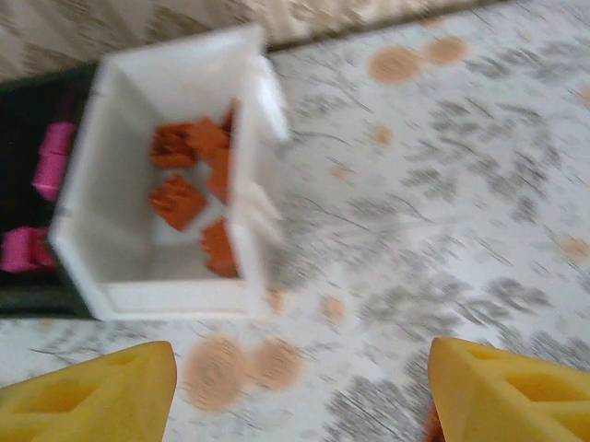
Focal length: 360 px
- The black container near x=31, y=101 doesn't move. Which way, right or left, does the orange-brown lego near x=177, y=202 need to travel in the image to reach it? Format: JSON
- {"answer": "left"}
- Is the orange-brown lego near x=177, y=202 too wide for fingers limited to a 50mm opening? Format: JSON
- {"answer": false}
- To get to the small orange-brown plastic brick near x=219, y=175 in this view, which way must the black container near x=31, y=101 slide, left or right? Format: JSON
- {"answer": "right"}
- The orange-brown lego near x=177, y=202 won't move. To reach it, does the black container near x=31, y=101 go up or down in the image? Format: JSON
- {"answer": "down"}
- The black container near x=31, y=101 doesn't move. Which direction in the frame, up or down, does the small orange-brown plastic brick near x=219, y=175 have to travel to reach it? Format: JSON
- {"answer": "up"}
